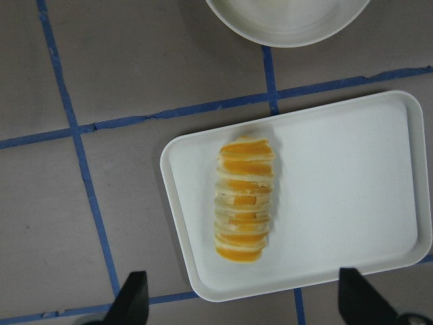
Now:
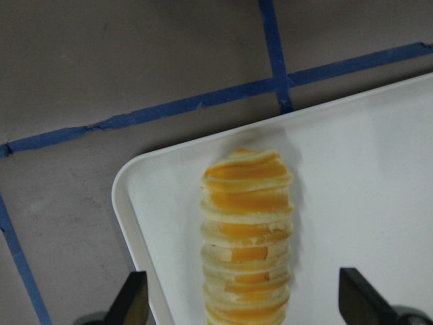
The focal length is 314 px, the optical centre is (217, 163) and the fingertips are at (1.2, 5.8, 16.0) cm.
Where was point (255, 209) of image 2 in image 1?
[250, 172]
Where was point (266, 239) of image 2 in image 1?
[255, 191]
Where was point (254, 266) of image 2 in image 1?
[247, 207]
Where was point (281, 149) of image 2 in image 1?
[270, 137]
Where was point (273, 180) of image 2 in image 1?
[262, 155]
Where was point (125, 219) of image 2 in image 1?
[167, 177]
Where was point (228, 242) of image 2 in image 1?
[232, 192]
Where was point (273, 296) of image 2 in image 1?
[258, 229]
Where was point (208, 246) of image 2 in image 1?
[219, 195]
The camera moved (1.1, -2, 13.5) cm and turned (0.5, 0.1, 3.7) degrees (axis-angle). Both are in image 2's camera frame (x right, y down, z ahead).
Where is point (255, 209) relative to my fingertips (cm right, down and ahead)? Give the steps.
Match in image 1: (250, 172)
Lens distortion: small
With the camera's turn undone = (250, 172) rotated by (-0.5, -0.1, -3.7) degrees = (250, 173)
Disparity in y = 173 - 209 = -36 px
Pixels from centre = 173 - 163 = 10 px
Depth = (focal length * move down - pixels from centre * move ahead) / disparity = (314 * (-2) - 10 * 13.5) / (-36) = (-628 - 135) / (-36) = -763 / (-36) = 21.2 cm
Right of the camera = (x - centre x) * depth / focal length = (255 - 217) * 21.2 / 314 = 2.6 cm
Down from the camera = (y - centre y) * depth / focal length = (209 - 163) * 21.2 / 314 = 3.1 cm
From the fingertips = (right, down, depth) - fingertips = (2.6, 3.1, 21.2) - (1.2, 5.8, 16.0) = (1.4, -2.7, 5.2) cm
Between the fingers? no
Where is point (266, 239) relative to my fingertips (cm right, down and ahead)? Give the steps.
Match in image 1: (255, 191)
Lens distortion: small
With the camera's turn undone = (255, 191) rotated by (-0.5, -0.1, -3.7) degrees = (256, 191)
Disparity in y = 191 - 239 = -48 px
Pixels from centre = 191 - 163 = 28 px
Depth = (focal length * move down - pixels from centre * move ahead) / disparity = (314 * (-2) - 28 * 13.5) / (-48) = (-628 - 378) / (-48) = -1006 / (-48) = 21.0 cm
Right of the camera = (x - centre x) * depth / focal length = (266 - 217) * 21.0 / 314 = 3.3 cm
Down from the camera = (y - centre y) * depth / focal length = (239 - 163) * 21.0 / 314 = 5.1 cm
From the fingertips = (right, down, depth) - fingertips = (3.3, 5.1, 21.0) - (1.2, 5.8, 16.0) = (2.1, -0.7, 5.0) cm
Between the fingers? no
